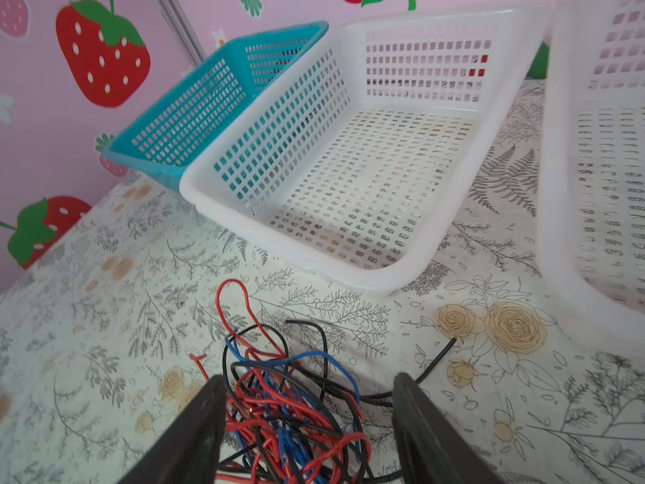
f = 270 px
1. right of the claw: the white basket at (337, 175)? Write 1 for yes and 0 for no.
1
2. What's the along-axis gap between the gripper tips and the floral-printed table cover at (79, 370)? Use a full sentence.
The along-axis distance from the fingertips to the floral-printed table cover at (79, 370) works out to 6.6in.
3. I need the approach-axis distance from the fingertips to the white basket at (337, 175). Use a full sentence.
Counting only the direction the gripper points, the white basket at (337, 175) is ahead of the jaw tips by 11.8in.
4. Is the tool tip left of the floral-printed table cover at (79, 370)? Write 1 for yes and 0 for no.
0
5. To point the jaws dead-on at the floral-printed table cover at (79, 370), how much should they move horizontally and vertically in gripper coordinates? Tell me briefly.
The gripper should go 11.0in to the left and 7.9in down.
